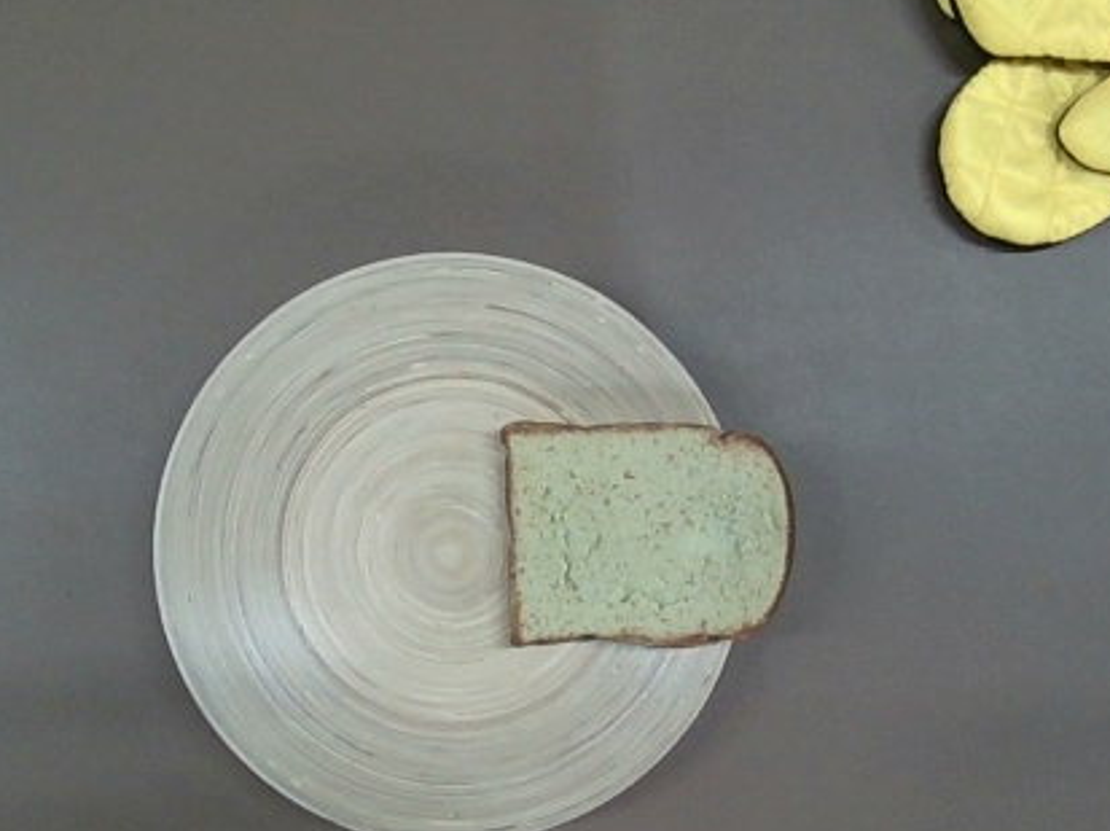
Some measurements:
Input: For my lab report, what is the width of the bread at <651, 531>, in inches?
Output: 5.5
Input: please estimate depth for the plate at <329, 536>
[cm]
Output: 56.0
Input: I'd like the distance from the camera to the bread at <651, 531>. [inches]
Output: 20.4
